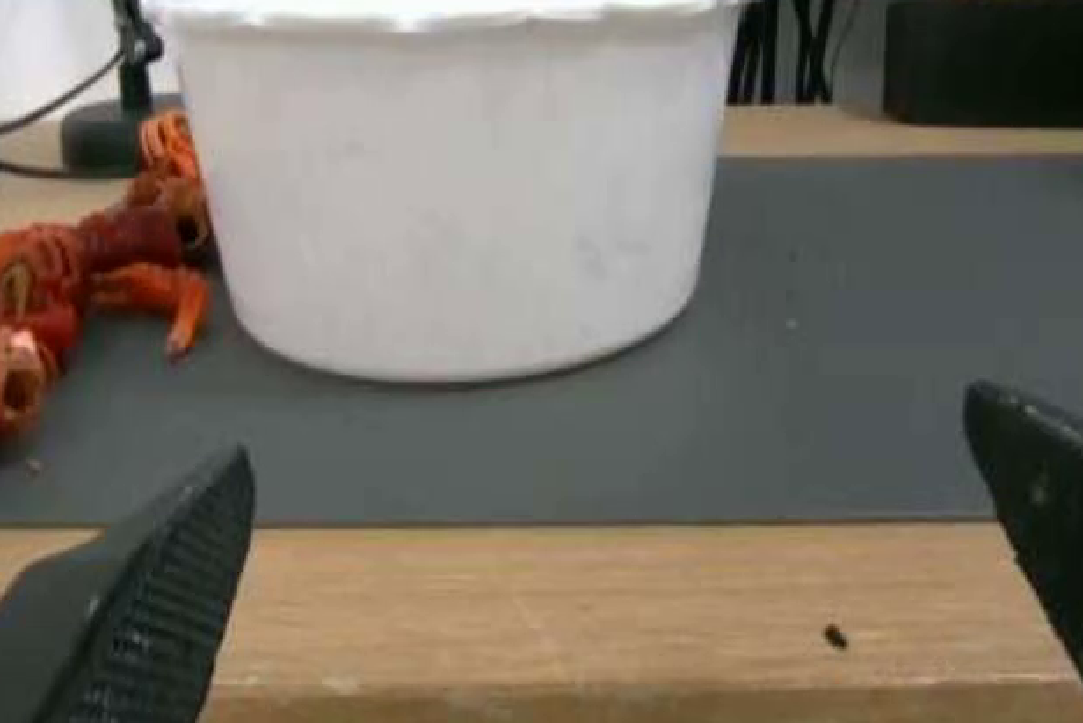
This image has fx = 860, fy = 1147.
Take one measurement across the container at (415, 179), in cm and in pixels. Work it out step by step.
Actual span: about 17.0 cm
Edges: (206, 182), (713, 176)
Apparent span = sqrt((713 - 206)^2 + (182 - 176)^2) = 507 px
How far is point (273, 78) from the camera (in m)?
0.241
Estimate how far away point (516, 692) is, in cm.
16.6
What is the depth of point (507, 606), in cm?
18.6
